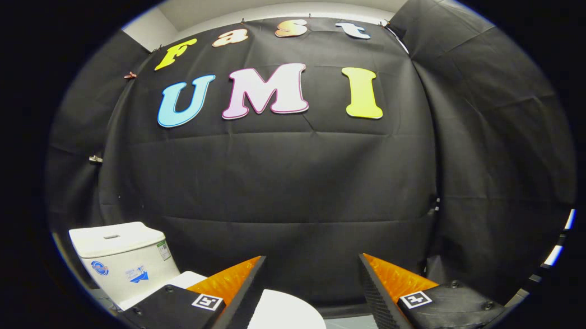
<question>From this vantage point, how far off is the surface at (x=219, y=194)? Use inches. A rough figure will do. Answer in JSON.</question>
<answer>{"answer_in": 22}</answer>
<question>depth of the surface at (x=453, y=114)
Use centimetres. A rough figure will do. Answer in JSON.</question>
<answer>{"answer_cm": 52}</answer>
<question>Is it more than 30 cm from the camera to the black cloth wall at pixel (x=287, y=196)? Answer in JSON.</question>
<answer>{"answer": true}</answer>
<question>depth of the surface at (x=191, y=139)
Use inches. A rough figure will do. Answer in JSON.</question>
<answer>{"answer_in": 24}</answer>
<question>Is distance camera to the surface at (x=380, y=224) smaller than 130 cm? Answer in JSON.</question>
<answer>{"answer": true}</answer>
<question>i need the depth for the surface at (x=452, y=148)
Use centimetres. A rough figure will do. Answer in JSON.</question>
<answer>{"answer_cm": 54}</answer>
